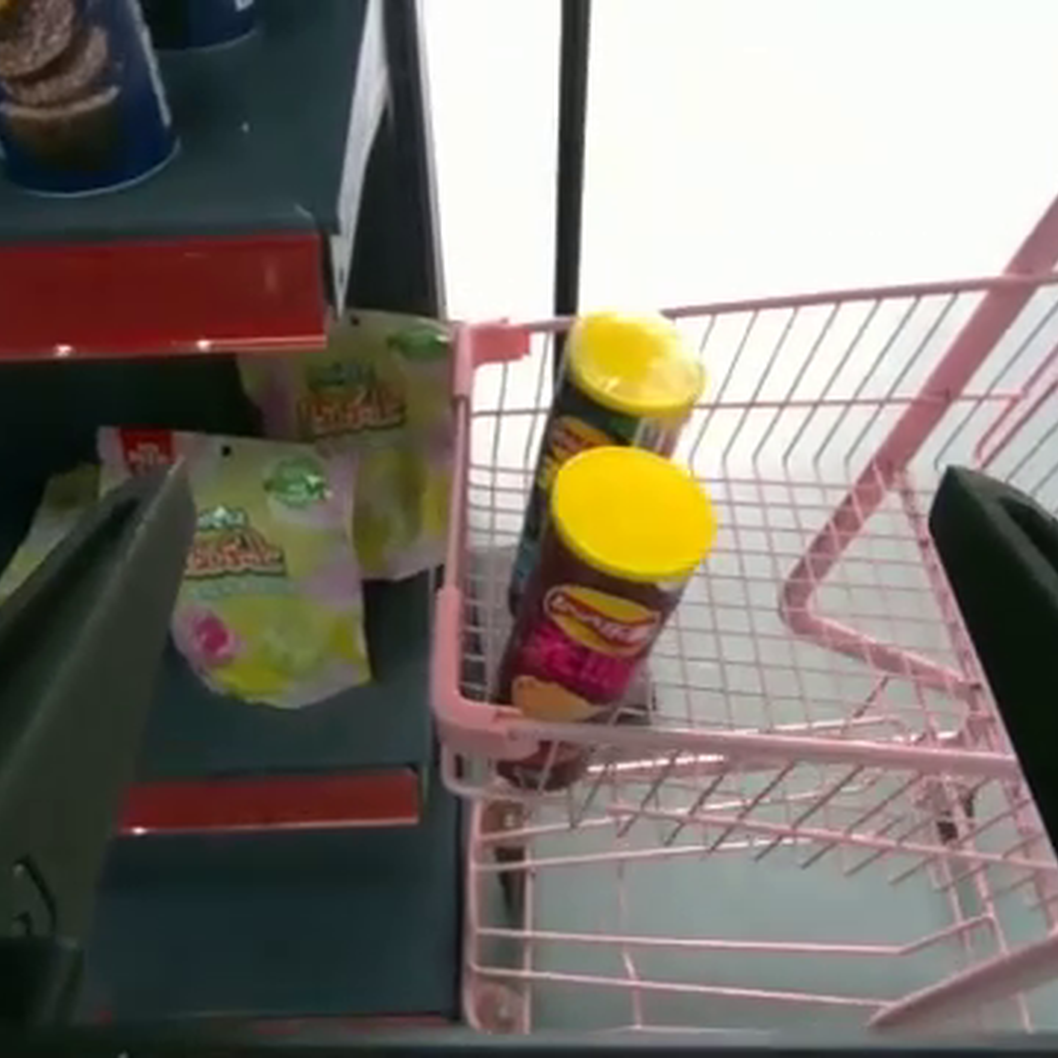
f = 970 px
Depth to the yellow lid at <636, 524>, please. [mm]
392 millimeters.
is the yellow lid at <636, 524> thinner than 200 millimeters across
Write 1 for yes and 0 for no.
1
